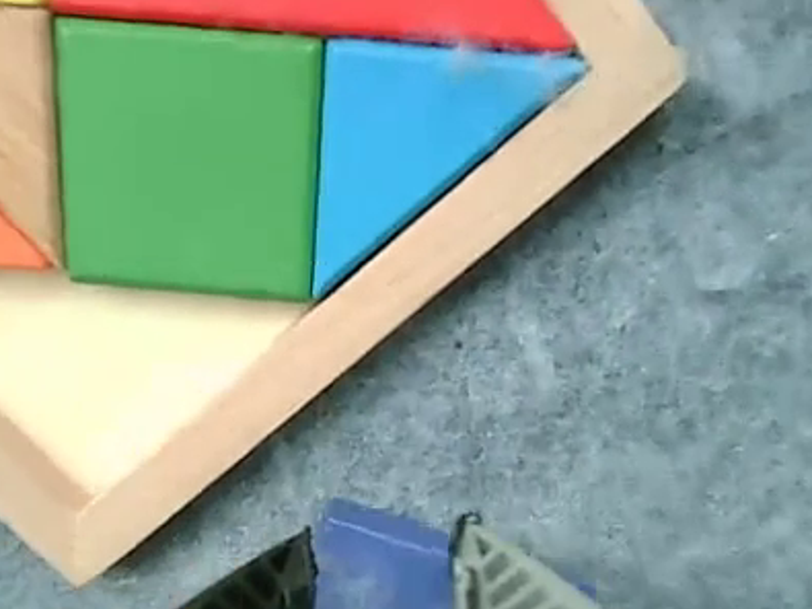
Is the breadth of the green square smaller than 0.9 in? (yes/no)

No.

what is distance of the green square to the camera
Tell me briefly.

Around 5.0 in.

